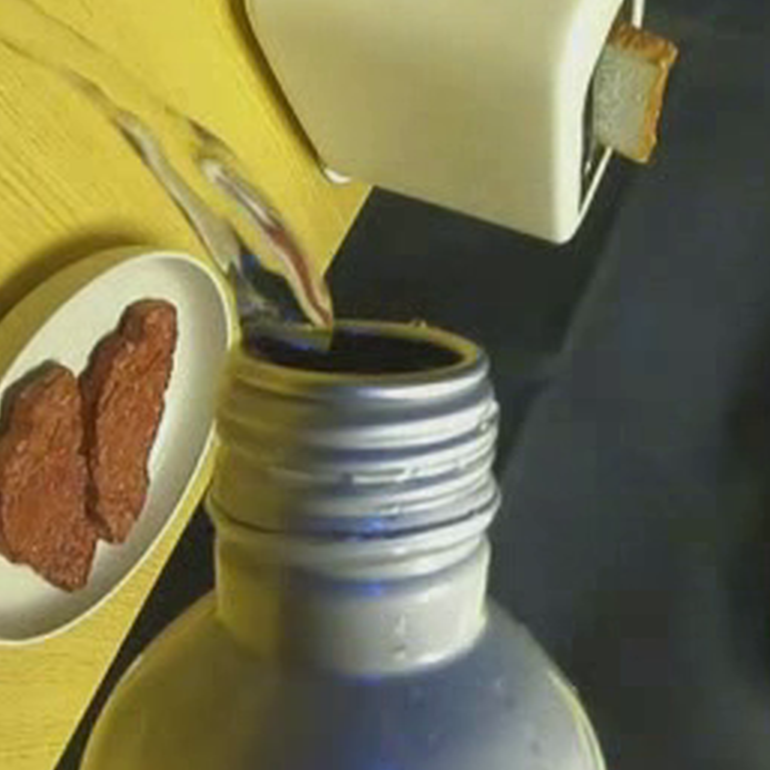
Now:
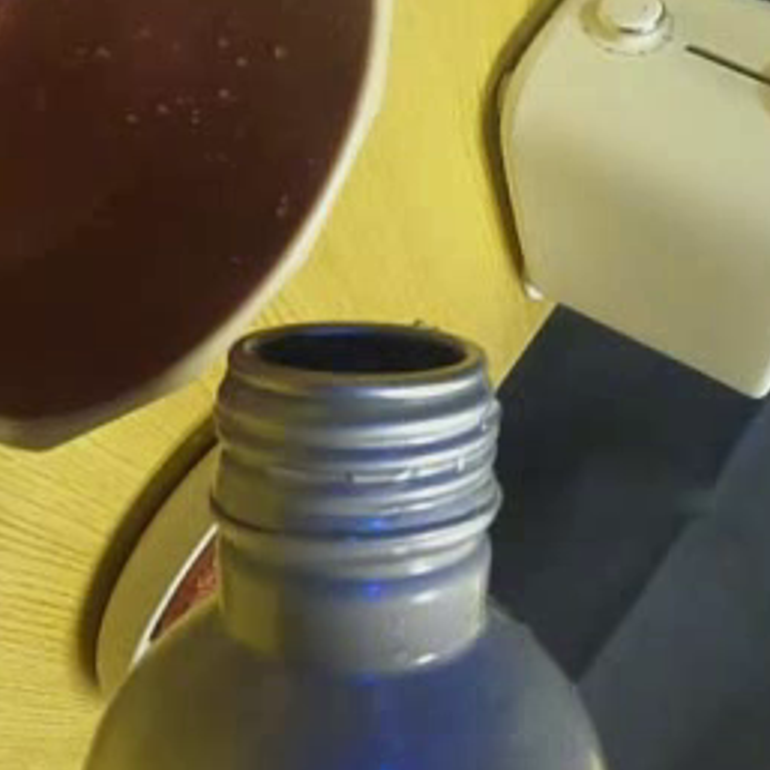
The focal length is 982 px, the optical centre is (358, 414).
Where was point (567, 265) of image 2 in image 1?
[350, 138]
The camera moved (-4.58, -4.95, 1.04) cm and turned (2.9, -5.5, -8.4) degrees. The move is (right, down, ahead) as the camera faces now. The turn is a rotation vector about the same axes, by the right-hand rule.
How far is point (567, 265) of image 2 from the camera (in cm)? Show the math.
In image 1: (350, 138)
Lens distortion: too large to triangulate
Depth ≈ 51.1 cm
